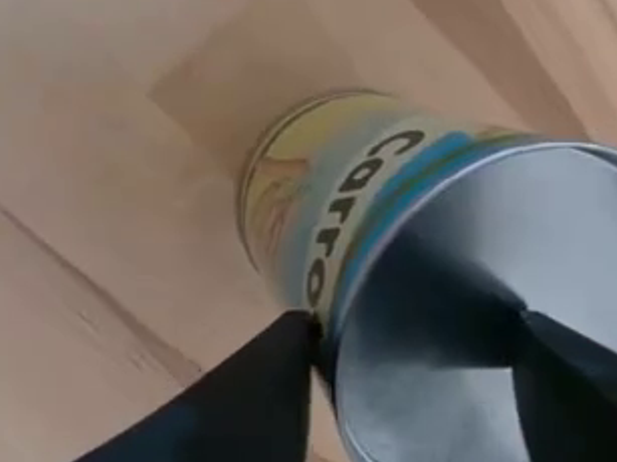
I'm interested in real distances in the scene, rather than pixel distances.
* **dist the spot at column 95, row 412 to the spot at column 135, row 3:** 112 mm.
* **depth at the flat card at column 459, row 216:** Not in this picture.
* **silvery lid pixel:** column 567, row 256
